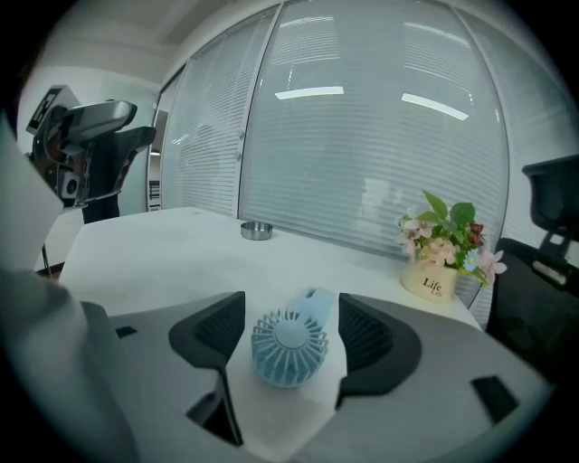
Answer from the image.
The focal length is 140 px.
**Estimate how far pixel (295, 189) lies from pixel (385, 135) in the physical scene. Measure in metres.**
0.352 metres

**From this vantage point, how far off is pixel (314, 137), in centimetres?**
41.4 centimetres

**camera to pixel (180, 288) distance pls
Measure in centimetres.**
16.7 centimetres

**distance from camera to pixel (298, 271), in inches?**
10.5 inches

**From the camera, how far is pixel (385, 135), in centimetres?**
31.9 centimetres

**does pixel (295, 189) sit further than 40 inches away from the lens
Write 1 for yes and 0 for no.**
0

